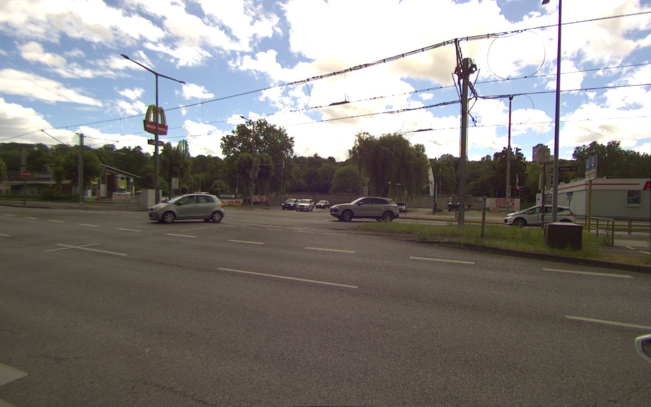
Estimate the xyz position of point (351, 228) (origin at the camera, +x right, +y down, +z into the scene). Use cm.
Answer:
(108, 99, 1524)

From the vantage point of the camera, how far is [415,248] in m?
9.68

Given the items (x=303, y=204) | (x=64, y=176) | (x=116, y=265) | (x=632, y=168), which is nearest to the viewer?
(x=116, y=265)

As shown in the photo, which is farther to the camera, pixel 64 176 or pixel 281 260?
pixel 64 176

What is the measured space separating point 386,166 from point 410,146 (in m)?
11.7

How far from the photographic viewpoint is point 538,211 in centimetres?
1972

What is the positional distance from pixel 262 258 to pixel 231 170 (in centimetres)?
6040

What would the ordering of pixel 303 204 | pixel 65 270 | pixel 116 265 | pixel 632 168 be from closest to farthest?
pixel 65 270
pixel 116 265
pixel 303 204
pixel 632 168

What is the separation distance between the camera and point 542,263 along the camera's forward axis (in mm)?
7776

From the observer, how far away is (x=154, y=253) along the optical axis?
8.30 metres

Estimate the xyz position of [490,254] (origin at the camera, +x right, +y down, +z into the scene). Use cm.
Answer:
(425, 122, 875)

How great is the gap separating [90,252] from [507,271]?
9.54m

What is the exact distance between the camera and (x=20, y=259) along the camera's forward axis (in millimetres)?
7061

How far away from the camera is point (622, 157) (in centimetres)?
7121

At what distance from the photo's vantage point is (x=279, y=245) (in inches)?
389

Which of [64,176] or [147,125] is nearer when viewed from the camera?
[147,125]

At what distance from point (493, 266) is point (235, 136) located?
6311cm

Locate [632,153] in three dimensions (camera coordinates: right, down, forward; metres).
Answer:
(63.55, -10.58, 69.69)

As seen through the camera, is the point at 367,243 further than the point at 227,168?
No

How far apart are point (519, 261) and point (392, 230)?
290 inches

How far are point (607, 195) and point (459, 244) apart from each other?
39274mm

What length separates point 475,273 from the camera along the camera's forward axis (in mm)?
6791

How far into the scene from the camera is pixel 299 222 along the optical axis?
1846 centimetres
